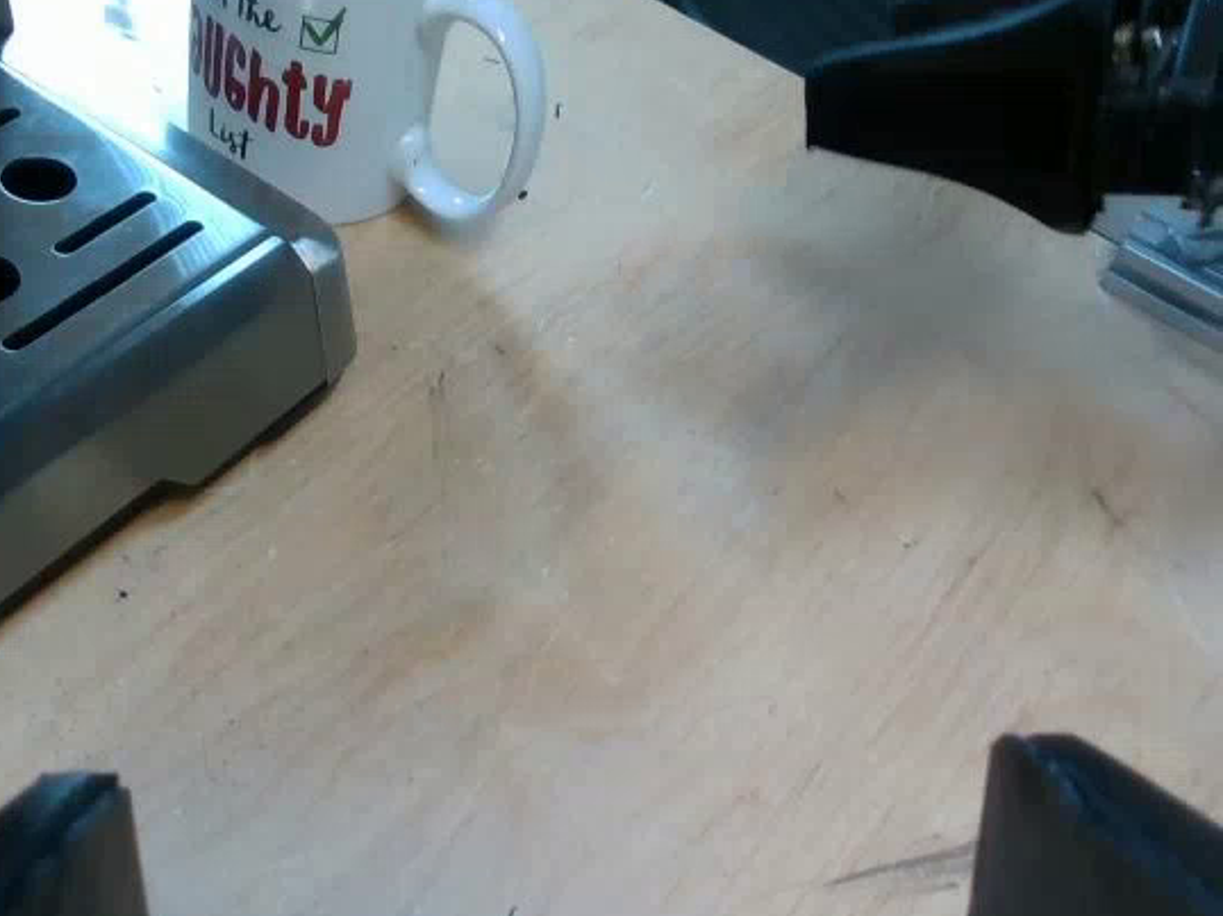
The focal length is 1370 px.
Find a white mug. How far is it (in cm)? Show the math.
Location: (317, 60)
Edge pixels: (189, 95), (544, 95)
Apparent span = 544 - 189 = 355 px
True span ≈ 11.3 cm
Distance = focal length * true span / apparent span = 1370 * 11.3 / 355 = 43.6 cm
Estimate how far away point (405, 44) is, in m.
0.416
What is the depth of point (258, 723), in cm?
33.6
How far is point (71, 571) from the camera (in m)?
0.352
